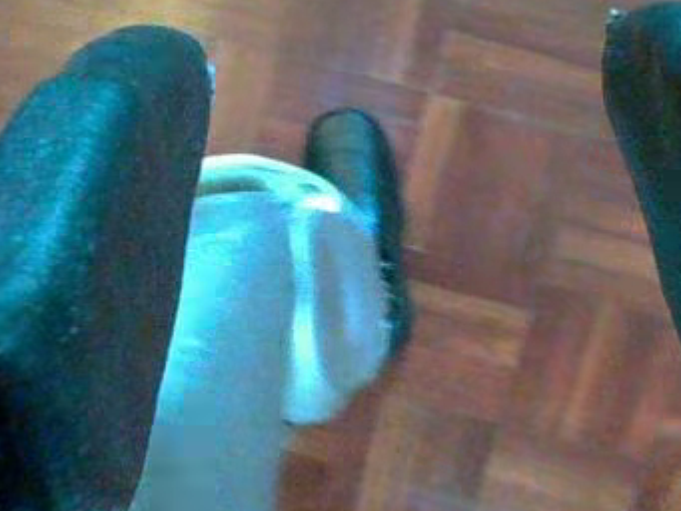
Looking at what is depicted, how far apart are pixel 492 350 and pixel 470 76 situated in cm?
23.5

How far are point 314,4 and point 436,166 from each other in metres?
0.165

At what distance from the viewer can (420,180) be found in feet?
2.181

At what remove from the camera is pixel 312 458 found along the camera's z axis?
2.444 feet

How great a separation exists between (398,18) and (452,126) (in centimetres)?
9.8

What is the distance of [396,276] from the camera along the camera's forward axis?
66.4 centimetres

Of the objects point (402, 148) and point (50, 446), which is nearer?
point (50, 446)

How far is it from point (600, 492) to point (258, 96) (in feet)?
1.480

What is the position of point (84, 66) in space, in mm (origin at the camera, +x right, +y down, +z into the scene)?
(-24, -18, 75)

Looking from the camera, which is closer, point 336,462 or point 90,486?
point 90,486

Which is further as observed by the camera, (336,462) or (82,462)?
(336,462)

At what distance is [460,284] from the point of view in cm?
68.5

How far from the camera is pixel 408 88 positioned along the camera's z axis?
64.4cm

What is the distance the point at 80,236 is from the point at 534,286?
64.2 cm

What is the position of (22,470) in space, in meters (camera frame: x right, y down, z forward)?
(-0.024, 0.016, 0.065)

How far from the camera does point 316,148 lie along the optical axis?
0.655 metres

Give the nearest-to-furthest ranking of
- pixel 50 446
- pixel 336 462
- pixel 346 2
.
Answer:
pixel 50 446 < pixel 346 2 < pixel 336 462

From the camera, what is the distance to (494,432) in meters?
0.715

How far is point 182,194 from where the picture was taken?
9.0 cm

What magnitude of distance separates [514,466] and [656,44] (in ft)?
2.237

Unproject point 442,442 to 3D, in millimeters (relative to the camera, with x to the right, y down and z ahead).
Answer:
(91, 162, 724)

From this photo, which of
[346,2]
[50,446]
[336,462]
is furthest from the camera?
[336,462]

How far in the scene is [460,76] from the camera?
63.6cm
